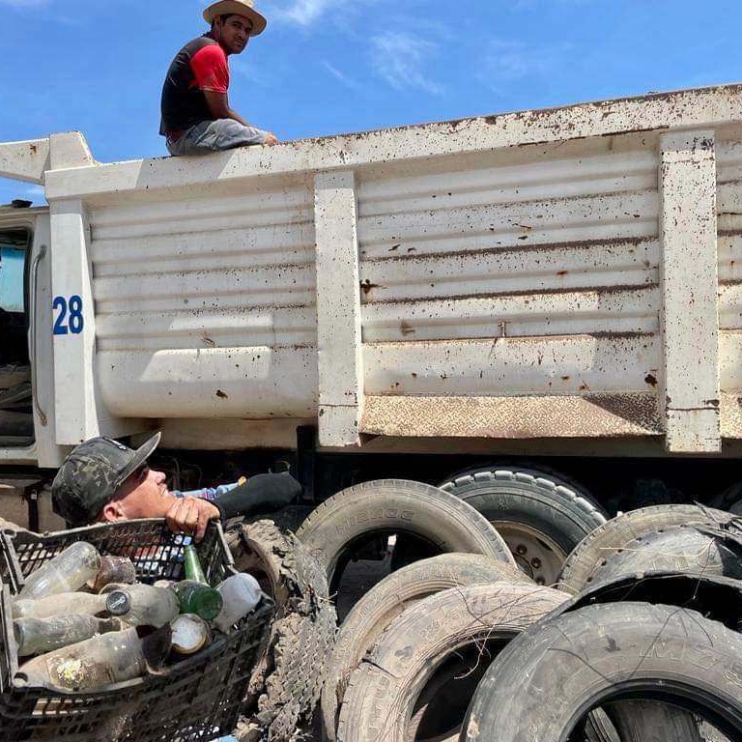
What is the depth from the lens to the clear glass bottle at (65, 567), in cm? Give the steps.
Edges: (19, 592), (101, 561)
Physical size across the view ~ 28.9 cm
Apparent size = sqrt((101 - 19)**2 + (592 - 561)**2) = 88 px
Focal length ~ 710 px
Depth = focal length * physical size / apparent size = 710 * 28.9 / 88 = 233.2 cm
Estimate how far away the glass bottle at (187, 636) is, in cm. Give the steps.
Edges: (189, 613), (189, 654)
Physical size across the view ~ 11.5 cm
Apparent size = 654 - 613 = 41 px
Depth = focal length * physical size / apparent size = 710 * 11.5 / 41 = 199.1 cm
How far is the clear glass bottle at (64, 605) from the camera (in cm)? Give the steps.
Edges: (11, 607), (105, 602)
Physical size across the view ~ 28.2 cm
Apparent size = sqrt((105 - 11)**2 + (607 - 602)**2) = 94 px
Depth = focal length * physical size / apparent size = 710 * 28.2 / 94 = 213.0 cm
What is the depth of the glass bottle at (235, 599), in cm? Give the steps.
Edges: (214, 622), (259, 584)
Physical size across the view ~ 17.5 cm
Apparent size = sqrt((259 - 214)**2 + (622 - 584)**2) = 59 px
Depth = focal length * physical size / apparent size = 710 * 17.5 / 59 = 210.6 cm
